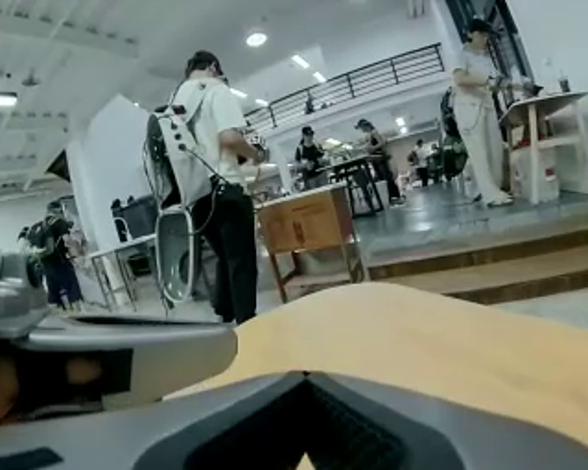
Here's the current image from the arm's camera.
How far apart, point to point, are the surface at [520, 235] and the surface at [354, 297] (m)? 1.44
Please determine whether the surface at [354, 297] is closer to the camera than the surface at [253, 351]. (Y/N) N.
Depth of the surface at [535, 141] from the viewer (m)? 1.50
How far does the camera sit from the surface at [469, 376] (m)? 0.31
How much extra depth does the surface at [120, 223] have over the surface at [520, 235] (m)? 1.86
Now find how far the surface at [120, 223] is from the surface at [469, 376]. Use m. 3.87
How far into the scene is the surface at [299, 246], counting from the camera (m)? 1.89
